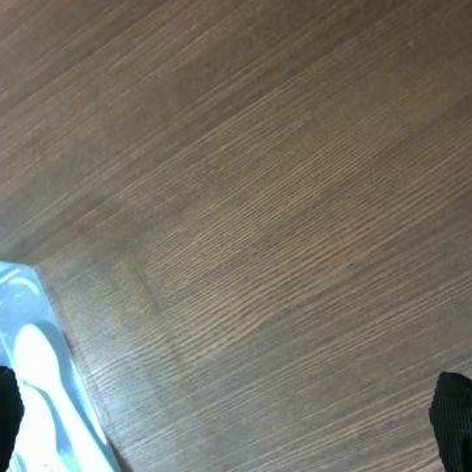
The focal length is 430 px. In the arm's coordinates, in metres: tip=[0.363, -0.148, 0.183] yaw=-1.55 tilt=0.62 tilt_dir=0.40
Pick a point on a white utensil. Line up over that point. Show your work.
White utensil: at (36, 365)
Spot straight below the gripper: (302, 328)
Gap right in the picture ≈ -0.203 m
Gap up in the picture ≈ -0.032 m
Picture right, in the arm's axes = (cos(yaw), sin(yaw)) = (cos(-1.55), sin(-1.55)) = (0.021, -1.000)
Picture up, in the arm's axes = (-sin(yaw), cos(yaw)) = (1.000, 0.021)
Move = gap right × picture right + gap up × picture up = -0.203 × (0.021, -1.000) + (-0.032) × (1.000, 0.021) = (-0.036, 0.202) m
Target = tip + move = (0.363, -0.148) + (-0.036, 0.202) = (0.327, 0.054) m
Distance to move = √((-0.036)² + 0.202²) = 0.205 m
Lined up before the move (within 0.02 m)? 0.205 ≥ 0.02, so no
